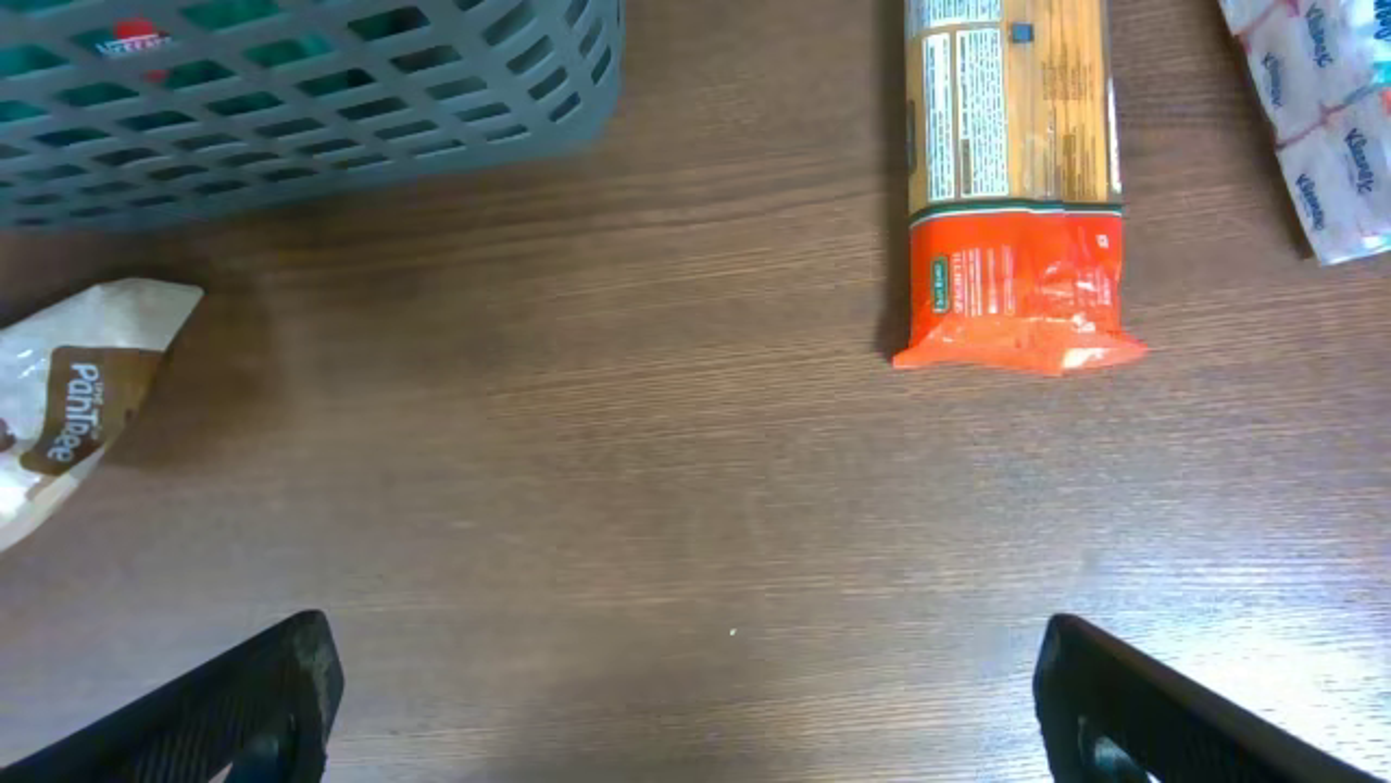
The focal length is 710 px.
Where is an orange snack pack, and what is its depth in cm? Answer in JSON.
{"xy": [1011, 96], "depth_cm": 29.8}
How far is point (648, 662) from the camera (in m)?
0.33
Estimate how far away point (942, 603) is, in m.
0.31
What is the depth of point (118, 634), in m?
0.38
